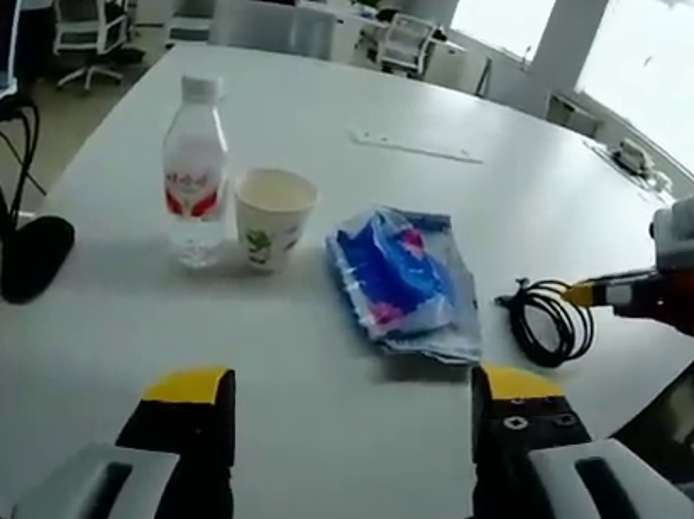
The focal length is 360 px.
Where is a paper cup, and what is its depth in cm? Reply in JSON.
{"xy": [273, 218], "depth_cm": 28.7}
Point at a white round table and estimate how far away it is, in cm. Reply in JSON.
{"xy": [361, 369], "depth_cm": 27.6}
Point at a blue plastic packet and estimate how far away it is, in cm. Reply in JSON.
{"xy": [403, 281], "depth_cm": 31.8}
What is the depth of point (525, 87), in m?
1.635
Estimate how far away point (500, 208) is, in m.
0.578
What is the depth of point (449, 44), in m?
3.326
